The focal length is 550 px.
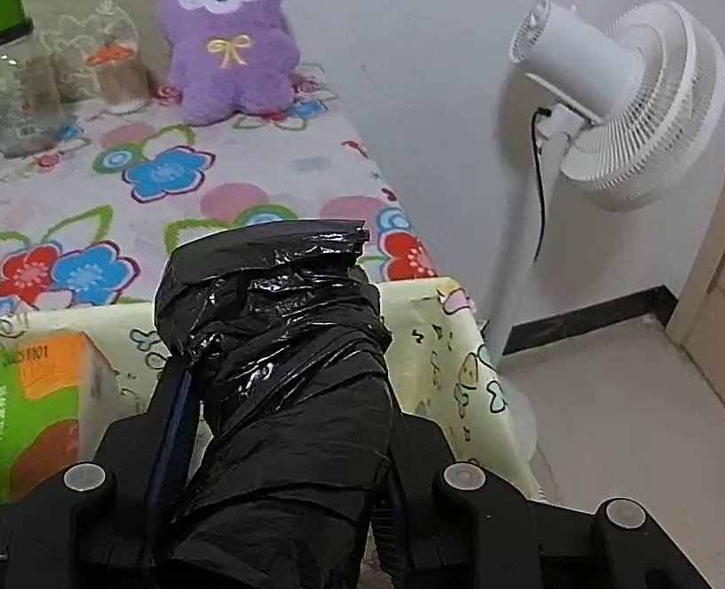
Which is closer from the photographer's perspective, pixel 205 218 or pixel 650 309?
pixel 205 218

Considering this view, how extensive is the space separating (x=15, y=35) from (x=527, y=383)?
1166 millimetres

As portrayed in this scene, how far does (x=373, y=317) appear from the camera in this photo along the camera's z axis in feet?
0.363

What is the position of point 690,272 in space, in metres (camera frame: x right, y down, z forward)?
(0.827, -0.031, 1.189)

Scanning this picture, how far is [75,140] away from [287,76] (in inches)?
9.49

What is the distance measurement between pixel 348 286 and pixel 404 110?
677mm

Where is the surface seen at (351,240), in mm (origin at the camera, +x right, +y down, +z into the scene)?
(-2, -12, 123)

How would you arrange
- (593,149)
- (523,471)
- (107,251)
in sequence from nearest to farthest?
(523,471)
(107,251)
(593,149)

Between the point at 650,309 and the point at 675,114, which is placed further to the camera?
the point at 650,309

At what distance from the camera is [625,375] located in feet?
3.975

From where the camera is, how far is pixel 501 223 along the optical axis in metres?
0.936

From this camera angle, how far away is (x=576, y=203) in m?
0.986

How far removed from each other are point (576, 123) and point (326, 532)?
67.5cm

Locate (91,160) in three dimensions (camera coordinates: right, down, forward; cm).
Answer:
(-26.2, -12.8, 47.2)

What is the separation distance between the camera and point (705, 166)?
3.180 feet

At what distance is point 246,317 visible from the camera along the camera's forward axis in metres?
0.110

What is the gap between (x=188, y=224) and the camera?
394 millimetres

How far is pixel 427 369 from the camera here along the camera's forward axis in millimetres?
219

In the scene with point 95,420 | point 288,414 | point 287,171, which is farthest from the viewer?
point 287,171

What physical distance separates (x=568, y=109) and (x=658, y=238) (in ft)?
2.186

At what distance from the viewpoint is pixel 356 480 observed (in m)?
0.078

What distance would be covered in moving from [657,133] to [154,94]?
0.590 metres
